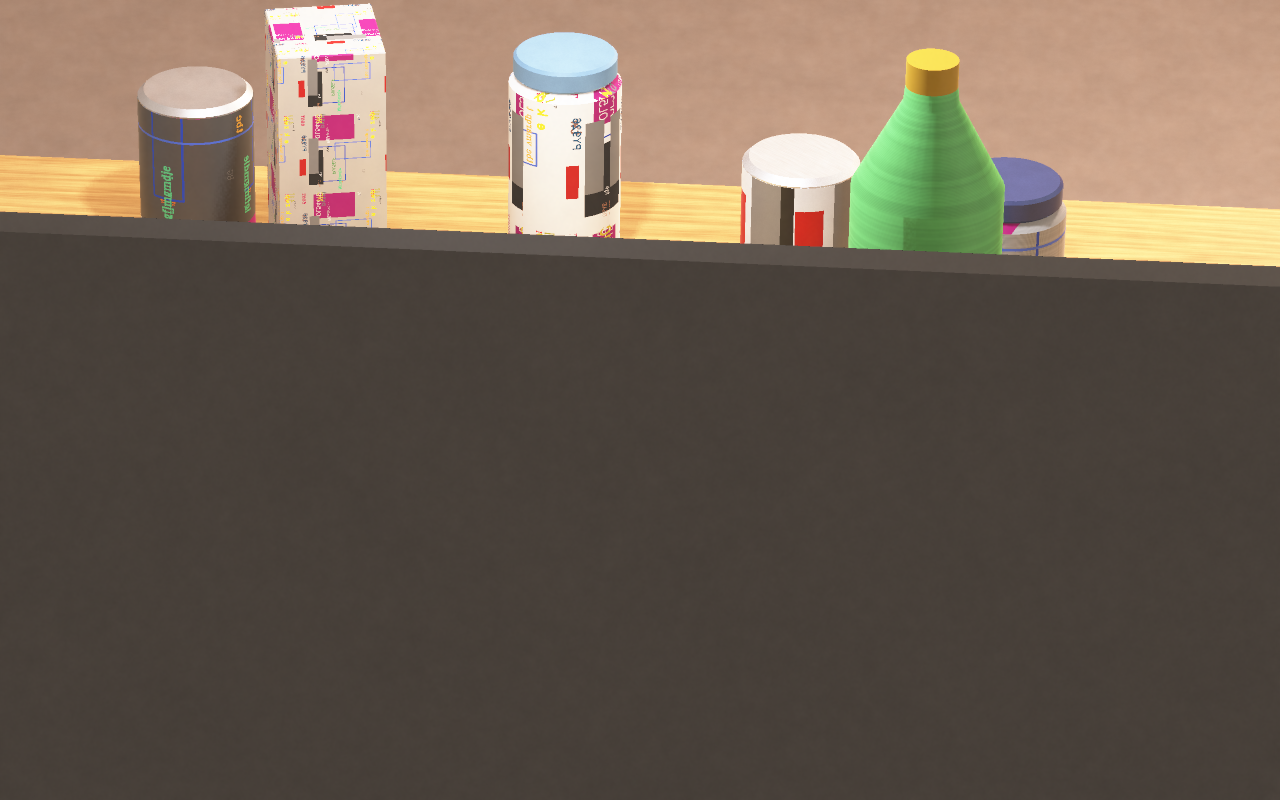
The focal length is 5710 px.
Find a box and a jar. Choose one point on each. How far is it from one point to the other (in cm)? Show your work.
Box: pixel (326, 116), depth ≈ 352.7 cm
Jar: pixel (564, 137), depth ≈ 361.0 cm
Offset across the image ≈ 14.6 cm
Depth offset = 361.0 - 352.7 = 8.3 cm
Distance = sqrt(offset across the image^2 + depth offset^2) = sqrt(14.6^2 + 8.3^2) = 16.8 cm
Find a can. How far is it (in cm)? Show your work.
Position in the image: (196, 145)
Edge pixels: (139, 145), (253, 143)
Span in the image = sqrt((253 - 139)^2 + (145 - 143)^2) = 114 px
Physical span ≈ 7.3 cm
Depth = focal length * physical span / span in the image = 5710 * 7.3 / 114 = 365.6 cm
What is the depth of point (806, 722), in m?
2.614
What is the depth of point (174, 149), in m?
3.628
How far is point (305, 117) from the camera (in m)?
3.525
